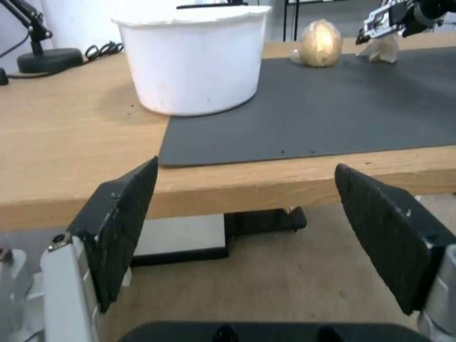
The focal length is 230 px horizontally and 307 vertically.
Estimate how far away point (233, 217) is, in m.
1.342
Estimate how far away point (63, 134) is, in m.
0.304
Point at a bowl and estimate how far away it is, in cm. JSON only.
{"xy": [189, 61], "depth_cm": 27.3}
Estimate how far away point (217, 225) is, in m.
1.137
